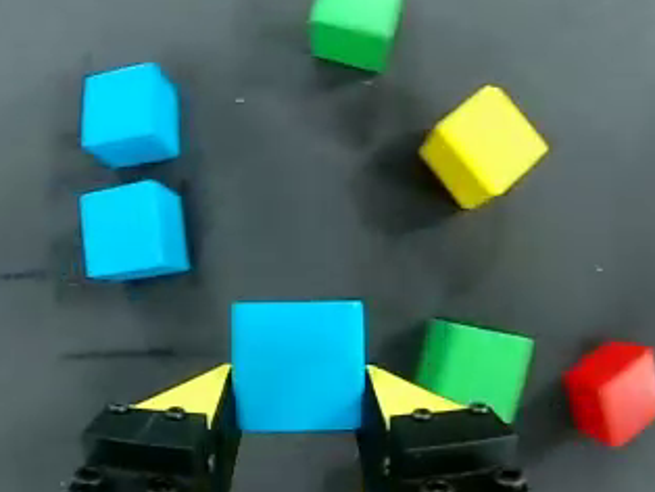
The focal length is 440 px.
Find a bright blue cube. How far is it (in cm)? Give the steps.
Pixel: (297, 365)
Edge pixels: (232, 366), (366, 366)
Size in the image = 366 - 232 = 134 px
Real size: about 3.2 cm
Distance from the camera = focal length * real size / size in the image = 440 * 3.2 / 134 = 10.5 cm
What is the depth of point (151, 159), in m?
0.173
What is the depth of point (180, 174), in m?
0.176
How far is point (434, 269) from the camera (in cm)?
16.3
